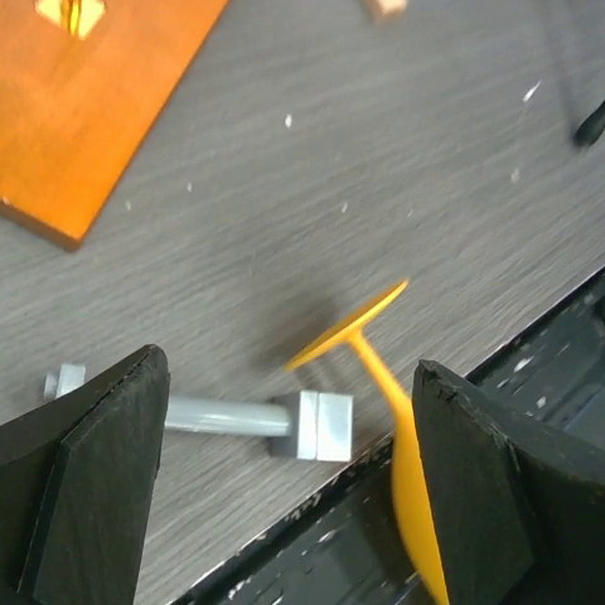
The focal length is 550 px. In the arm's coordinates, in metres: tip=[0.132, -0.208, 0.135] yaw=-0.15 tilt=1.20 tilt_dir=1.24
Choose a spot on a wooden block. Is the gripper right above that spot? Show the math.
Wooden block: pixel (8, 106)
Where the gripper would land: (192, 406)
Gap right in the image ≈ -0.091 m
Gap up in the image ≈ 0.129 m
Image right, in the arm's axes = (cos(yaw), sin(yaw)) = (cos(-0.15), sin(-0.15)) = (0.989, -0.149)
Image up, in the arm's axes = (-sin(yaw), cos(yaw)) = (0.149, 0.989)
Move = gap right * image right + gap up * image up = -0.091 * (0.989, -0.149) + 0.129 * (0.149, 0.989) = (-0.071, 0.141) m
New position = tip + move = (0.132, -0.208) + (-0.071, 0.141) = (0.061, -0.067) m
Length of the move = sqrt((-0.071)^2 + 0.141^2) = 0.158 m
Lined up (within 0.02 m)? 0.158 >= 0.02, so no
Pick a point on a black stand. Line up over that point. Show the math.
Black stand: pixel (591, 129)
Where the gripper would land: (192, 406)
Gap right in the image ≈ 0.316 m
Gap up in the image ≈ 0.239 m
Image right, in the arm's axes = (cos(yaw), sin(yaw)) = (cos(-0.15), sin(-0.15)) = (0.989, -0.149)
Image up, in the arm's axes = (-sin(yaw), cos(yaw)) = (0.149, 0.989)
Move = gap right * image right + gap up * image up = 0.316 * (0.989, -0.149) + 0.239 * (0.149, 0.989) = (0.348, 0.189) m
New position = tip + move = (0.132, -0.208) + (0.348, 0.189) = (0.480, -0.019) m
Length of the move = sqrt(0.348^2 + 0.189^2) = 0.396 m
Lined up already (within 0.02 m)? 0.396 >= 0.02, so no
